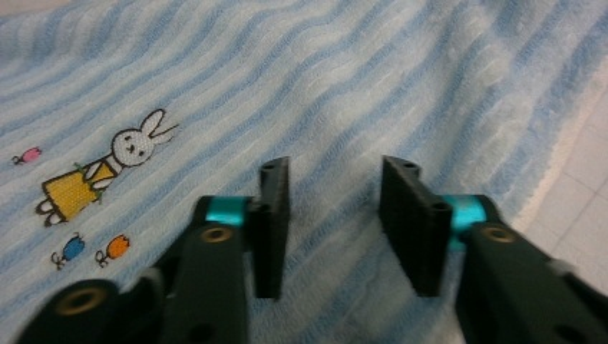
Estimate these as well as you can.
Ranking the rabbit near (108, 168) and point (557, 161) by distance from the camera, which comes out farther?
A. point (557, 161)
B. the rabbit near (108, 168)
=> B
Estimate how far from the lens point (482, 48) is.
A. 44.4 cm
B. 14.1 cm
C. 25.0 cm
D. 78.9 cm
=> B
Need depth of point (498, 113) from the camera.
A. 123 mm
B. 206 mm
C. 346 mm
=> A
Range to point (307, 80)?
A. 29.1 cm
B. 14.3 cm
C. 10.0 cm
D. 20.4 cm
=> B
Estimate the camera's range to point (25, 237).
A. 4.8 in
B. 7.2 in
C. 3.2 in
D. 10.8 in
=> A
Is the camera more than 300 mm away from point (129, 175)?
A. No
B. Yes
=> A
